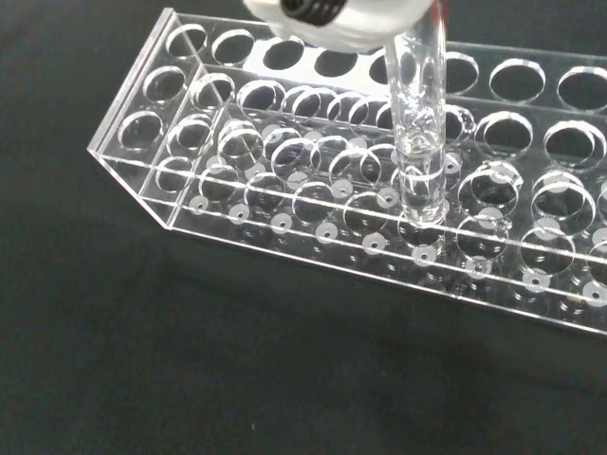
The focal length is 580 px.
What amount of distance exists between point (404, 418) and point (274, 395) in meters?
0.056

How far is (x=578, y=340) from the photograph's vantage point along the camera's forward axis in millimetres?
238

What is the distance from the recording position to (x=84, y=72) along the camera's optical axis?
14.47 inches

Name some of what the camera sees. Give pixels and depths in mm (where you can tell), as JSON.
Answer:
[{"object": "rack", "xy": [285, 218], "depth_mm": 281}, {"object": "clear glass test tube", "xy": [417, 124]}]

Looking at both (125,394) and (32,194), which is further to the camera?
(32,194)

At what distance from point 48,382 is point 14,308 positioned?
1.88 inches

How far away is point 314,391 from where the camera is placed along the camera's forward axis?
0.251 m

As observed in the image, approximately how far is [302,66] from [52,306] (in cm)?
17.4

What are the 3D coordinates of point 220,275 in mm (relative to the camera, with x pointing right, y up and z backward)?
(-42, -23, -285)

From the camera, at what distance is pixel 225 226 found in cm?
29.4

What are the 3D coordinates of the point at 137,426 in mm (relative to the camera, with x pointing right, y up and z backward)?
(-75, -88, -260)

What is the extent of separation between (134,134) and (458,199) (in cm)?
13.7

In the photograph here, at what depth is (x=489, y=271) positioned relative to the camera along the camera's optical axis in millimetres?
253

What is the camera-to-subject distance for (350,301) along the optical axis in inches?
10.43

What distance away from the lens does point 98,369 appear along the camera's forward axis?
276 mm

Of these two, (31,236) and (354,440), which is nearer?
(354,440)

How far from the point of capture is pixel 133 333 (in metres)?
0.281

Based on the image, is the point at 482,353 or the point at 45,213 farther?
the point at 45,213
